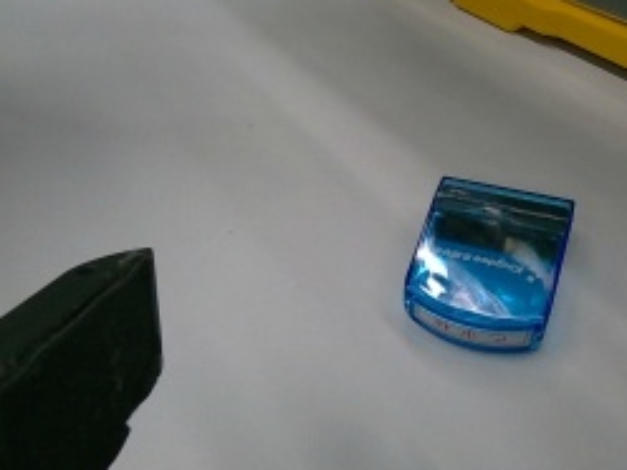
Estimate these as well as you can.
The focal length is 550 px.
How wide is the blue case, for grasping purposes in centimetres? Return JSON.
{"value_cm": 5}

